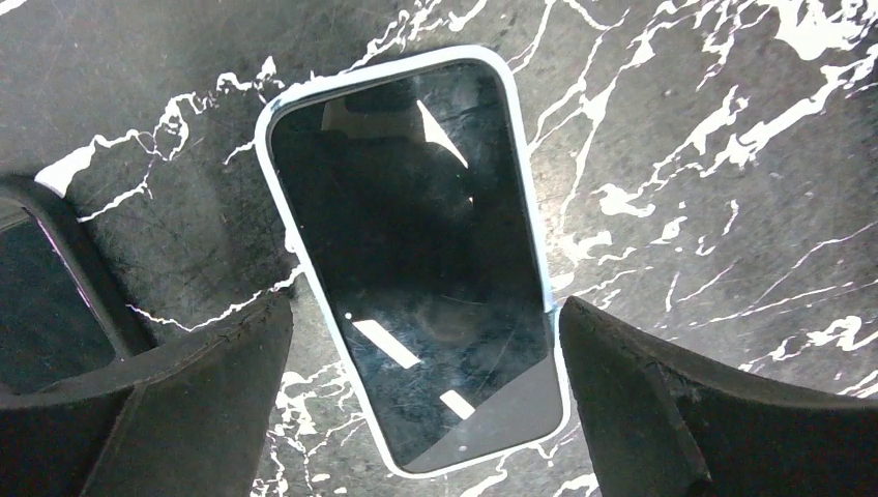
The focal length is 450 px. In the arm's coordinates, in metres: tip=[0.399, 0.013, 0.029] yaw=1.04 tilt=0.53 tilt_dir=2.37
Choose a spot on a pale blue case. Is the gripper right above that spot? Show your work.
Pale blue case: pixel (414, 260)
Spot straight below the gripper: (423, 303)
Offset right in the picture ~ -0.002 m
Offset up in the picture ~ 0.016 m
Picture right, in the arm's axes = (cos(yaw), sin(yaw)) = (cos(1.04), sin(1.04)) = (0.506, 0.862)
Picture up, in the arm's axes = (-sin(yaw), cos(yaw)) = (-0.862, 0.506)
Move = offset right * picture right + offset up * picture up = -0.002 * (0.506, 0.862) + 0.016 * (-0.862, 0.506) = (-0.015, 0.006) m
New position = tip + move = (0.399, 0.013) + (-0.015, 0.006) = (0.384, 0.019) m
Length of the move = sqrt((-0.015)**2 + 0.006**2) = 0.016 m
Lined up (within 0.02 m)? 0.016 < 0.02, so yes
